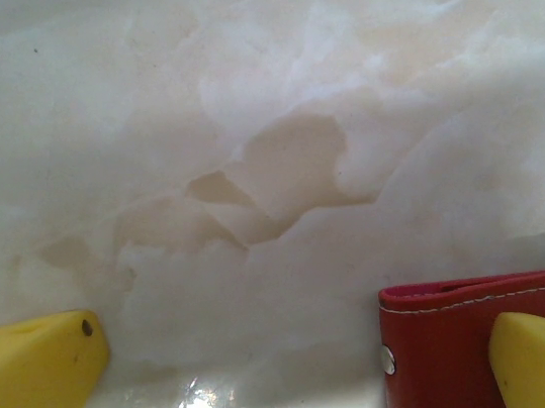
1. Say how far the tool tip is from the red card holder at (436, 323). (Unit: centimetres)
~3.4 centimetres
